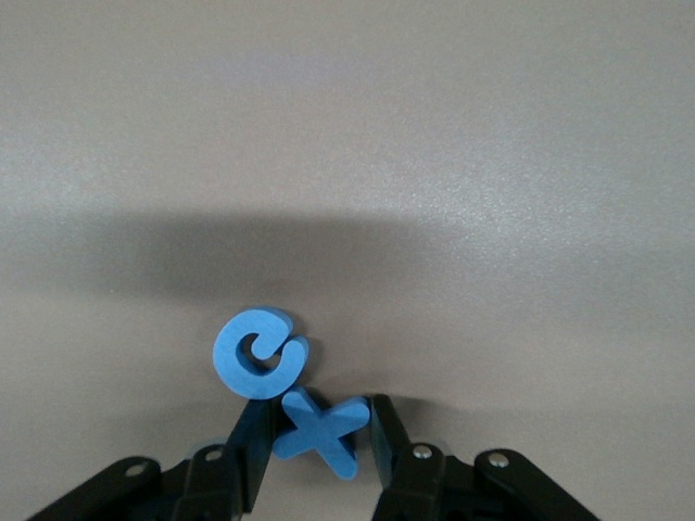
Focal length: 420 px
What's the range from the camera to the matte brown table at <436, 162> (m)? 0.148 meters or so.
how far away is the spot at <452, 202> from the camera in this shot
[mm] Roughly 148 millimeters.
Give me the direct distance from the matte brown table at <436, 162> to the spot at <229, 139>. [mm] The distance is about 74 millimeters.
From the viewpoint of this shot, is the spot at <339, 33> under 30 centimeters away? yes
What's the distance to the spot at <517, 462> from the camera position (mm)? Around 108 millimeters.
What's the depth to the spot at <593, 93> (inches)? The camera is 5.7 inches from the spot at <593, 93>.
